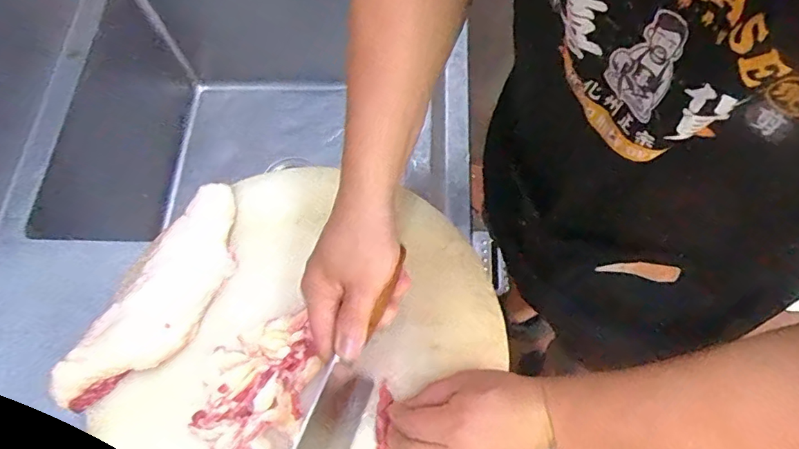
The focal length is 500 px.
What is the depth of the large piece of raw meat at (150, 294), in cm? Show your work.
Edge pixels: (234, 197), (64, 408)
Actual size ≈ 25.6 cm
Apparent size = sqrt((234 - 64)^2 + (408 - 197)^2) = 271 px
Distance from the camera = focal length * actual size / apparent size = 500 * 25.6 / 271 = 47.2 cm
